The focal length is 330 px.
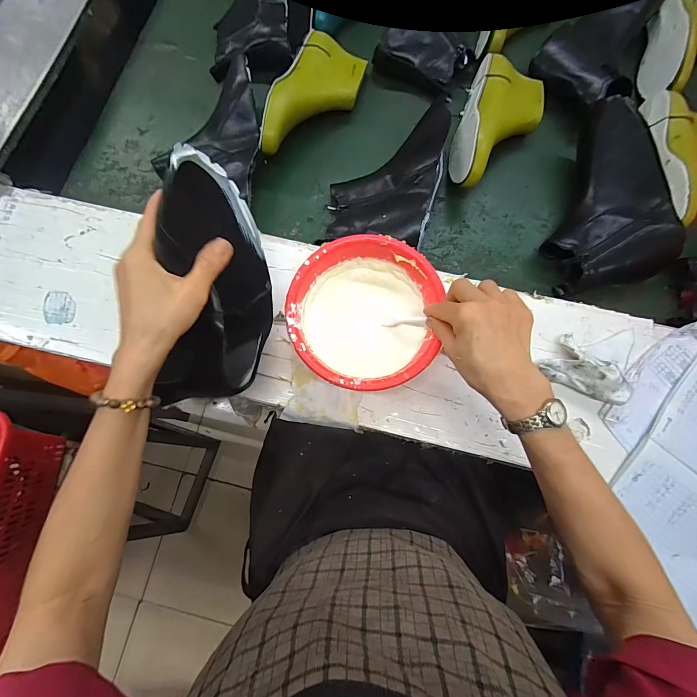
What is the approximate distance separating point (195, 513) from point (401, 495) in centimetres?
93.2

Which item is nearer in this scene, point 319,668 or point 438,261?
point 319,668

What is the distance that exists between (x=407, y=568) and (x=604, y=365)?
357mm

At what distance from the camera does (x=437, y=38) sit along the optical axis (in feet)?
1.850

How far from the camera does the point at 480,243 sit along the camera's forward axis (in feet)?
1.748

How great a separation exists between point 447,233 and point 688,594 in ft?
1.850

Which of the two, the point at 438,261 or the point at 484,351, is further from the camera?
the point at 438,261

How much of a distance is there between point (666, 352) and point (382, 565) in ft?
1.582

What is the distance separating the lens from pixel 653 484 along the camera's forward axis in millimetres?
421

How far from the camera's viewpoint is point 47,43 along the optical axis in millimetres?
596

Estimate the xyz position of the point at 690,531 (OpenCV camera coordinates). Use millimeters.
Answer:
(428, 229, 416)

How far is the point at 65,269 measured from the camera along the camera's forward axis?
49.3 centimetres

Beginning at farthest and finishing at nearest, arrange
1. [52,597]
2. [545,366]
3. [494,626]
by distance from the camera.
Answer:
[545,366] > [52,597] > [494,626]

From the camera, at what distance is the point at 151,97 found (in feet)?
2.035

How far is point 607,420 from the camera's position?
447mm

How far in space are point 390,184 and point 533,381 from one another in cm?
35.7

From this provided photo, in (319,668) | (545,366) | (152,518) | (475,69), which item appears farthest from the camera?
(152,518)

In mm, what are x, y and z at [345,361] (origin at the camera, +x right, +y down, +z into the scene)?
(-3, 16, 420)

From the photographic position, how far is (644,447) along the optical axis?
16.68 inches

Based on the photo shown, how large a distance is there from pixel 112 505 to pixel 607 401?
1.861 feet

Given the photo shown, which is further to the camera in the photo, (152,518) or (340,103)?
(152,518)

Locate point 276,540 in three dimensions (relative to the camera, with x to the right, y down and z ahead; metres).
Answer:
(-0.097, 0.259, 0.447)

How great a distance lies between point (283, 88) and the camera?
0.517m
